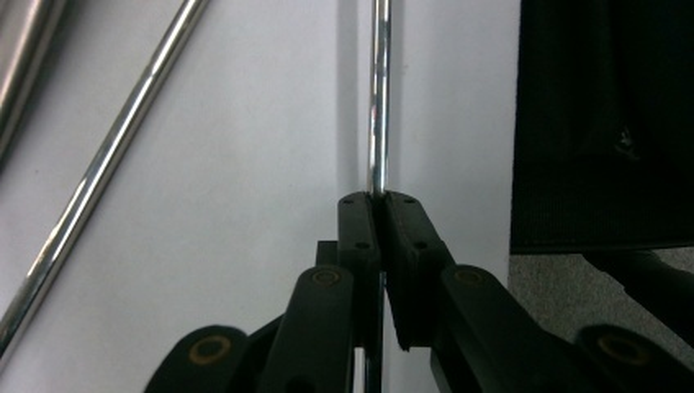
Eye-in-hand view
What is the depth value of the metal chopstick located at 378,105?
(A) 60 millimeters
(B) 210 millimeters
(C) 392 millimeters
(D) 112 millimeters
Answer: D
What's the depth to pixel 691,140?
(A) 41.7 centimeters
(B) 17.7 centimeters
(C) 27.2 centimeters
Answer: B
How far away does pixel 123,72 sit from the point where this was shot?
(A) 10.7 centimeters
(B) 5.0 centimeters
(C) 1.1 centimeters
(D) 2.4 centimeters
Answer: A
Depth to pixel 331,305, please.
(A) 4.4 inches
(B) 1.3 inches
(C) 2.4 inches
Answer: C
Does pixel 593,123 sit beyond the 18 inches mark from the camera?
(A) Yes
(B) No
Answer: B
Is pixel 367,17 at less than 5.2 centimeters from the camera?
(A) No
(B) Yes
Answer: A
